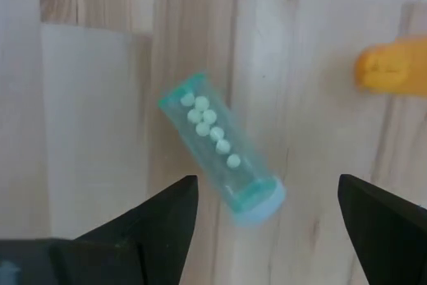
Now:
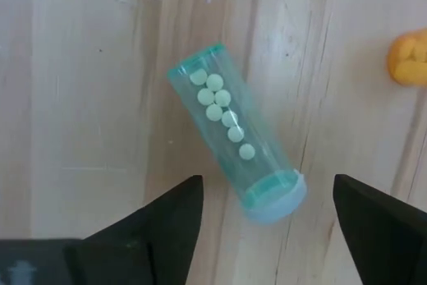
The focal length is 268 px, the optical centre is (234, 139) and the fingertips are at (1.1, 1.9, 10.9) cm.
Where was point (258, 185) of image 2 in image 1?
[243, 192]
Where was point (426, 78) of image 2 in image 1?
[388, 87]
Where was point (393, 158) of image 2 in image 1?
[369, 156]
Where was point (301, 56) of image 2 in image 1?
[277, 72]
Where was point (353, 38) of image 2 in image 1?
[323, 53]
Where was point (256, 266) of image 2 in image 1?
[250, 263]
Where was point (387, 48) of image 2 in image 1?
[355, 61]
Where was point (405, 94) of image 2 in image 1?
[374, 101]
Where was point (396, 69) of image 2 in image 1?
[363, 78]
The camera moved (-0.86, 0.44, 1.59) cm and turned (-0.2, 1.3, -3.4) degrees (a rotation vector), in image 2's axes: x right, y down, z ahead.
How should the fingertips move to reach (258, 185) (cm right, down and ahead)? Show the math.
In image 1: (243, 192)
Lens distortion: small
Without the rotation = (243, 192) rotated by (0.2, -1.3, 3.4) degrees = (234, 191)
Parallax in x = 234 - 258 = -24 px
Pixels from centre = 234 - 234 = 0 px
Depth = (focal length * move right - pixels from centre * move ahead) / parallax = (268 * (-0.86) - 0 * 1.59) / (-24) = (-230.48 - 0) / (-24) = -230.48 / (-24) = 9.6 cm
Right of the camera = (x - centre x) * depth / focal length = (258 - 234) * 9.6 / 268 = 0.9 cm
Down from the camera = (y - centre y) * depth / focal length = (185 - 139) * 9.6 / 268 = 1.6 cm
Offset = (right, down, depth) - fingertips = (0.9, 1.6, 9.6) - (1.1, 1.9, 10.9) = (-0.2, -0.3, -1.3) cm
Is that point where the fingertips would close? yes
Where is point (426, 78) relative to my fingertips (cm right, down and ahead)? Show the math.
In image 1: (388, 87)
Lens distortion: small
Without the rotation = (388, 87) rotated by (0.2, -1.3, 3.4) degrees = (383, 96)
Parallax in x = 383 - 426 = -43 px
Pixels from centre = 383 - 234 = 149 px
Depth = (focal length * move right - pixels from centre * move ahead) / parallax = (268 * (-0.86) - 149 * 1.59) / (-43) = (-230.48 - 236.91) / (-43) = -467.39 / (-43) = 10.9 cm
Right of the camera = (x - centre x) * depth / focal length = (426 - 234) * 10.9 / 268 = 7.8 cm
Down from the camera = (y - centre y) * depth / focal length = (78 - 139) * 10.9 / 268 = -2.5 cm
Offset = (right, down, depth) - fingertips = (7.8, -2.5, 10.9) - (1.1, 1.9, 10.9) = (6.7, -4.4, 0.0) cm
Is that point where the fingertips would close? no
